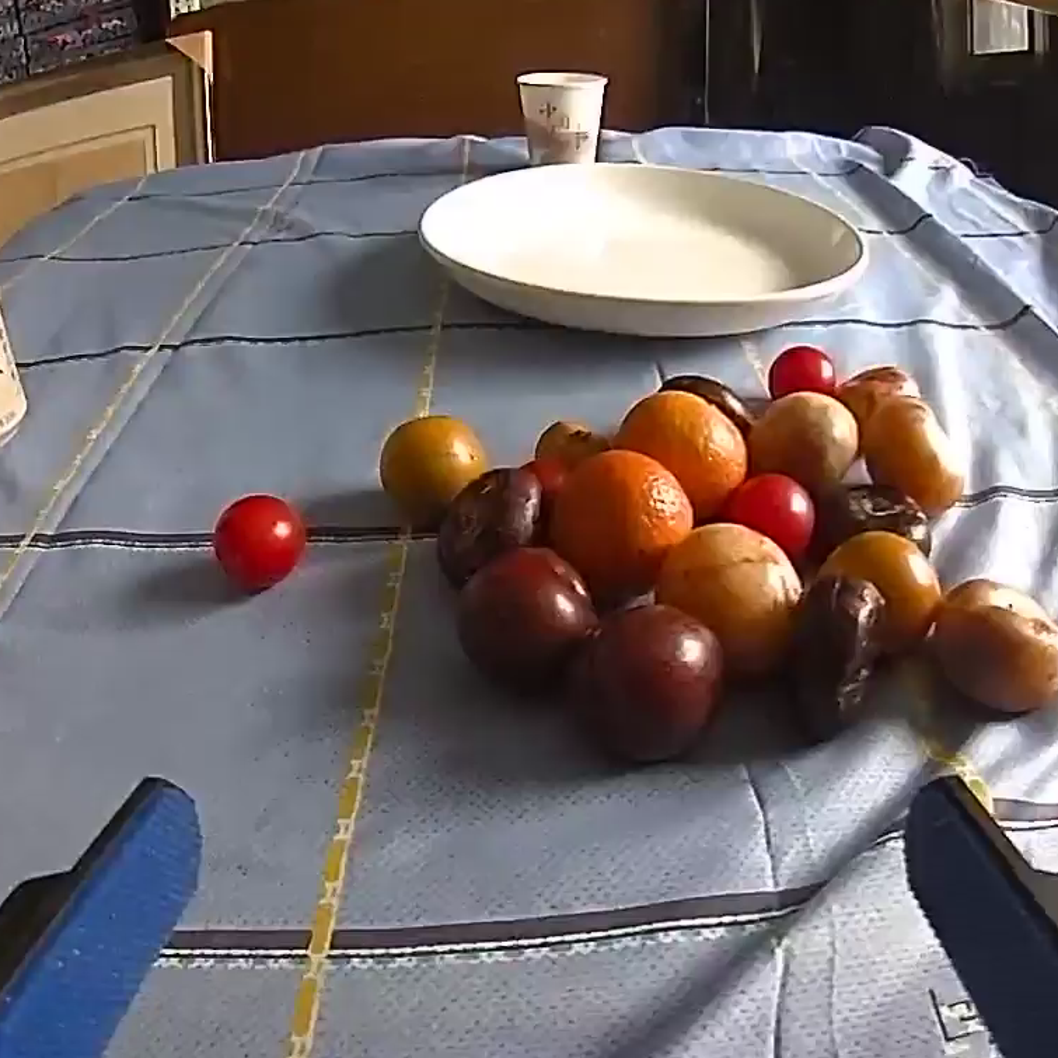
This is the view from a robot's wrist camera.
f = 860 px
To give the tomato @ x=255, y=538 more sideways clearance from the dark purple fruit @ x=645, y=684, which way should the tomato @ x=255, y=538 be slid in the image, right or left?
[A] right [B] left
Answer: B
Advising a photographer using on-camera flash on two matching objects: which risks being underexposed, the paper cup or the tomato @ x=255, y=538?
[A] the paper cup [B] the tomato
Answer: A
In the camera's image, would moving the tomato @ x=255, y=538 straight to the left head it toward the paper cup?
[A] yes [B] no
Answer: B
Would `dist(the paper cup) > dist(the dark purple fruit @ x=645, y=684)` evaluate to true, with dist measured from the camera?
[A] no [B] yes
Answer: B
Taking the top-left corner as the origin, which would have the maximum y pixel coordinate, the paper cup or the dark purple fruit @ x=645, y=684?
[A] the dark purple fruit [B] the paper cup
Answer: A
